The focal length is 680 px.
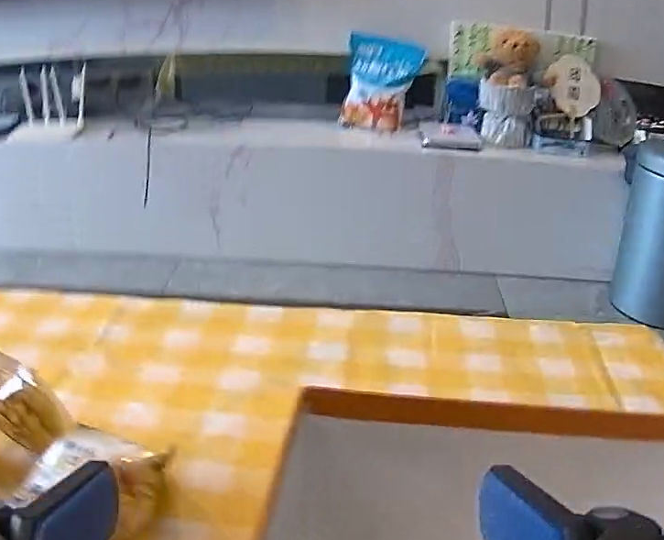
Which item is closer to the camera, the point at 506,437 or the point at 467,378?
the point at 506,437

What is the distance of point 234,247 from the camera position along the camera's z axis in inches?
65.75

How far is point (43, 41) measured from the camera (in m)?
1.728

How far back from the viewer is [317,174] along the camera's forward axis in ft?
5.209

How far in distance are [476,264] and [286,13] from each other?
31.38 inches

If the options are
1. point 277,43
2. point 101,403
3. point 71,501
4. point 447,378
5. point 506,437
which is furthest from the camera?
point 277,43

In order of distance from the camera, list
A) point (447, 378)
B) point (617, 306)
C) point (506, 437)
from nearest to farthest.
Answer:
point (506, 437) → point (447, 378) → point (617, 306)

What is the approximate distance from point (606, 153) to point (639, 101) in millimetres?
237

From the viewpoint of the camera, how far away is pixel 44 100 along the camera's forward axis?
68.41 inches

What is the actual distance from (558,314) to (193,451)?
122.9 centimetres

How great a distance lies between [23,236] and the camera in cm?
167.5

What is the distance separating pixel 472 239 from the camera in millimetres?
1631

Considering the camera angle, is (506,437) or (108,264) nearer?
(506,437)

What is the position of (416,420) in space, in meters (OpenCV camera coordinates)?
(0.040, 0.070, 0.315)

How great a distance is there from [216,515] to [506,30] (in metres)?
1.545

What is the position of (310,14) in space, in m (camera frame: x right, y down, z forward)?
(-0.049, -0.657, 1.678)

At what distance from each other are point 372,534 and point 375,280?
128.4 centimetres

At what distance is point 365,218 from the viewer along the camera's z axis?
5.336 feet

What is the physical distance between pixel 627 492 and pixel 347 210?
1.329m

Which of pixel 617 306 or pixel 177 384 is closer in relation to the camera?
pixel 177 384

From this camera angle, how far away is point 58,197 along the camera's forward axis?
1627mm

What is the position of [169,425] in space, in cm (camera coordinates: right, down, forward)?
(-11.3, 10.8, 46.1)

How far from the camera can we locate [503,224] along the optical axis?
160.9 cm
